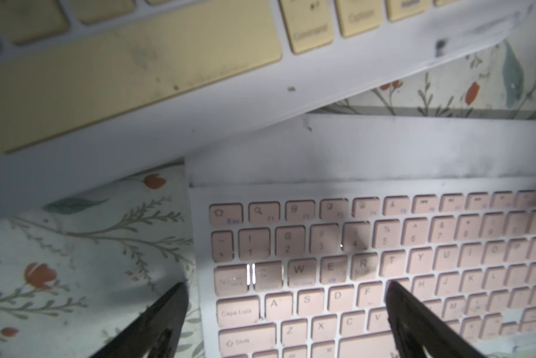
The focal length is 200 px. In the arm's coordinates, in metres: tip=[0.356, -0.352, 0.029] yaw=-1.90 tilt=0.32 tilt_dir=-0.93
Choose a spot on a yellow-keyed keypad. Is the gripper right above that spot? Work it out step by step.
Yellow-keyed keypad: at (306, 14)
Where the gripper would land: (282, 279)
Error right in the image: about 0.004 m
Error up in the image: about 0.101 m
Image right, in the arm's axes = (cos(yaw), sin(yaw)) = (cos(-1.90), sin(-1.90)) = (-0.323, -0.946)
Image up, in the arm's axes = (-sin(yaw), cos(yaw)) = (0.946, -0.323)
Move = error right * image right + error up * image up = 0.004 * (-0.323, -0.946) + 0.101 * (0.946, -0.323) = (0.094, -0.036) m
Goal = tip + move = (0.356, -0.352) + (0.094, -0.036) = (0.450, -0.388) m
Distance to move = sqrt(0.094^2 + (-0.036)^2) = 0.101 m
Lined up (within 0.02 m)? 0.101 >= 0.02, so no
